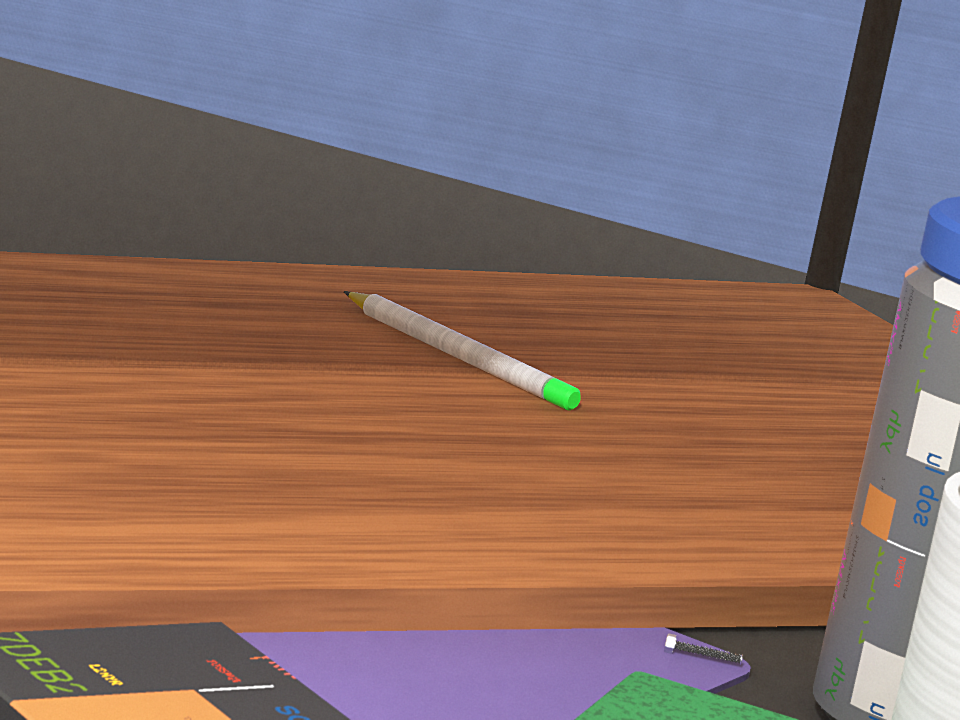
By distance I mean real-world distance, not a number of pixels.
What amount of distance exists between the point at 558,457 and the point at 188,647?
0.286 metres

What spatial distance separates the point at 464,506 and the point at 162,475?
0.089 meters

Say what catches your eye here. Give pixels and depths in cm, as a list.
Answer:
- pen (468, 350): 129.2 cm

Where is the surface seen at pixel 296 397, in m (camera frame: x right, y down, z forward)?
(-0.056, 0.011, 1.224)

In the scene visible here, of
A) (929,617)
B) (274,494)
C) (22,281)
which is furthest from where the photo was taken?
(22,281)

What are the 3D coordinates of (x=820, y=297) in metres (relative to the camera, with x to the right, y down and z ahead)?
(0.125, -0.023, 1.471)

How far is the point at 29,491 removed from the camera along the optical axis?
1.092 m

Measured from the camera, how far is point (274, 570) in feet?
3.499

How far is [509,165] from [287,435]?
2433 mm

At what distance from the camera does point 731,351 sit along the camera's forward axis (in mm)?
1373

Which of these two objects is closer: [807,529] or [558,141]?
[807,529]

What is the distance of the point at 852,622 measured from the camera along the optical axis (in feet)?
3.464

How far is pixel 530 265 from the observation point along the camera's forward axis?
1.496 m

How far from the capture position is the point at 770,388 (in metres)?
1.337

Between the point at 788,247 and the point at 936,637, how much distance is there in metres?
2.702

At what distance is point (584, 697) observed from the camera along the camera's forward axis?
3.454ft

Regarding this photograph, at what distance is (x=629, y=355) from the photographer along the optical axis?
134.3 cm

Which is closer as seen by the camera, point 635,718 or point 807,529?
point 635,718
